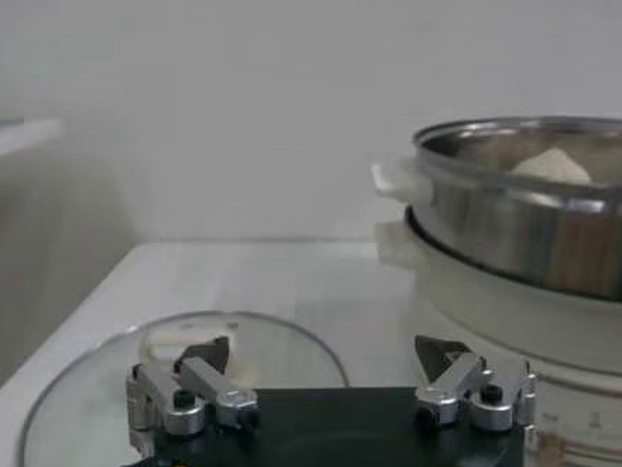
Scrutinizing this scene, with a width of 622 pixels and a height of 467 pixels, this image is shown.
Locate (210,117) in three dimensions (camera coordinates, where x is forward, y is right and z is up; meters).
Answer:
(0.692, -0.151, 0.173)

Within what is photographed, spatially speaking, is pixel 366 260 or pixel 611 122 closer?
pixel 611 122

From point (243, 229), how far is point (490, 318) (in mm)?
488

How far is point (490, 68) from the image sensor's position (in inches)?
26.00

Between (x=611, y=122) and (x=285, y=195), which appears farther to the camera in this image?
(x=285, y=195)

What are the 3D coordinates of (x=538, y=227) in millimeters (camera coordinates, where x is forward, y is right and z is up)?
(293, 142, 3)

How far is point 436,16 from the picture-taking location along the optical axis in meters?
0.64

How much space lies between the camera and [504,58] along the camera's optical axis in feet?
2.15

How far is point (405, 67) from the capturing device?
661 mm

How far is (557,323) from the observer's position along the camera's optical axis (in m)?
0.31

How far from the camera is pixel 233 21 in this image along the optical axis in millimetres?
640

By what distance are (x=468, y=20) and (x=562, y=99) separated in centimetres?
18.1

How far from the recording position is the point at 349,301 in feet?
1.92

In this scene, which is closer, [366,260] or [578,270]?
[578,270]

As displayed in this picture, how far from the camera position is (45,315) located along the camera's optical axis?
813 millimetres

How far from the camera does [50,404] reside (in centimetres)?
41.0

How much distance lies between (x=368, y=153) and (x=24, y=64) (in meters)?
0.52

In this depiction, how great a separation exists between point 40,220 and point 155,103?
0.28 meters

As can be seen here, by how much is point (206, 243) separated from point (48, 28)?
0.38 m

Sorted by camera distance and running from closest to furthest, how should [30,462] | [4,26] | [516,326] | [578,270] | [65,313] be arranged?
[578,270] → [516,326] → [30,462] → [4,26] → [65,313]

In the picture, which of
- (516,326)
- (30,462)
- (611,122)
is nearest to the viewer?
(516,326)

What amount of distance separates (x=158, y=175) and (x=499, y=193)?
560 millimetres

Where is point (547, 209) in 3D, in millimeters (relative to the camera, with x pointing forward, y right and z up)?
(286, 145, 15)
